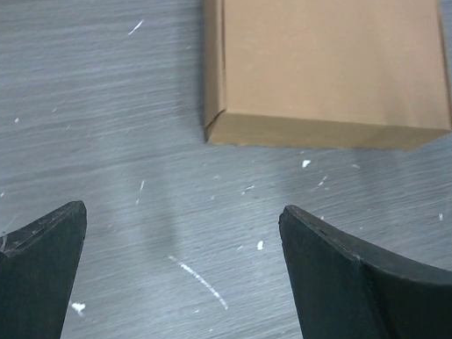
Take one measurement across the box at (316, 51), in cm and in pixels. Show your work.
True size ≈ 26.6 cm
Opposite edges: (205, 48), (446, 55)
Size in pixels = √((446 - 205)² + (55 - 48)²) = 241 px
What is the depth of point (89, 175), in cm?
33.9
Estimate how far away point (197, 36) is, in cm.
38.7
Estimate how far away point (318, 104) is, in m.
0.331
